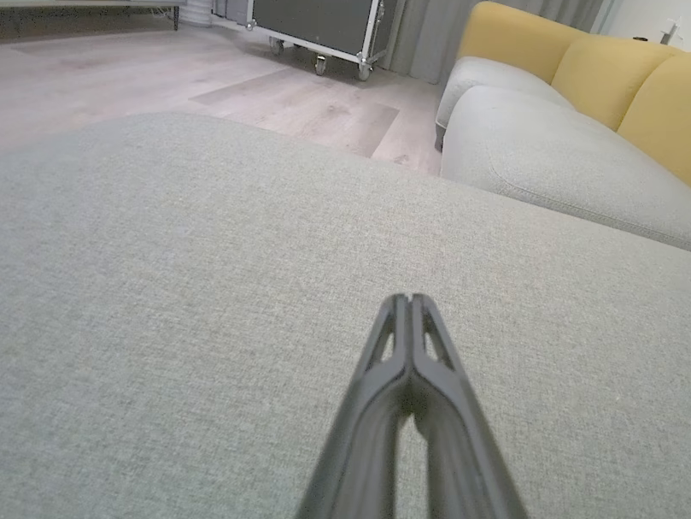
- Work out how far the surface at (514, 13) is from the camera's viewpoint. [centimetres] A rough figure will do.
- 244 centimetres
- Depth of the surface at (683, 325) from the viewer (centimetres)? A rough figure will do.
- 27 centimetres
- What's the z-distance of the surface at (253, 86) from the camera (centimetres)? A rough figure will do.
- 202 centimetres
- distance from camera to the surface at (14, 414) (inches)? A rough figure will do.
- 7 inches
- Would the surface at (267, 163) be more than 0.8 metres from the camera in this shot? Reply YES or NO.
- NO
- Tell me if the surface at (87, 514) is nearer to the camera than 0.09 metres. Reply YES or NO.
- NO
